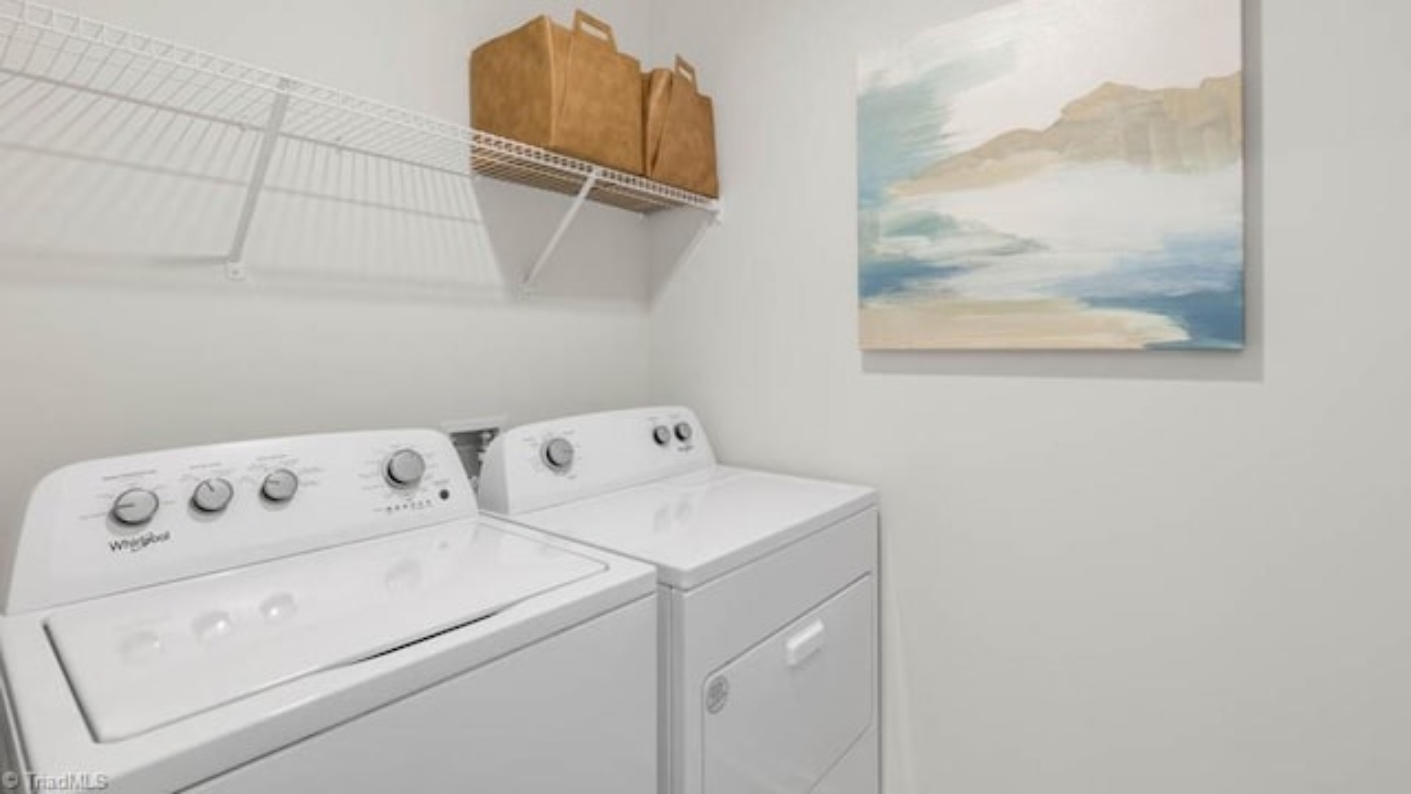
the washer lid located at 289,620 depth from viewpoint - 2.9ft.
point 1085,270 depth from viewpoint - 4.1ft.
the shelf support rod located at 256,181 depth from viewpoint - 3.8ft.
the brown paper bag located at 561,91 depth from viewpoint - 4.5ft.
